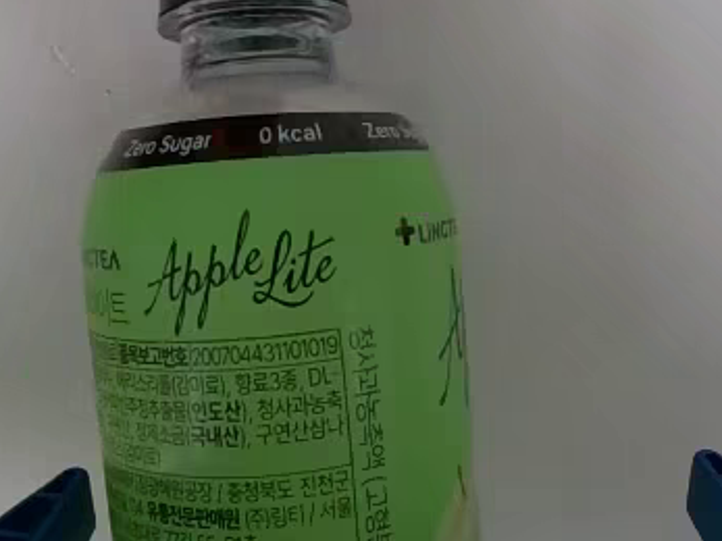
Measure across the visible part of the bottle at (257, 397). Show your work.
Physical size ≈ 5.9 cm
Endpoints: (97, 410), (468, 382)
Apparent size = √((468 - 97)² + (410 - 382)²) = 372 px
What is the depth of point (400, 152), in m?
0.125
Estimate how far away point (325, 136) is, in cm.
11.8
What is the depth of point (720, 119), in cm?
17.2
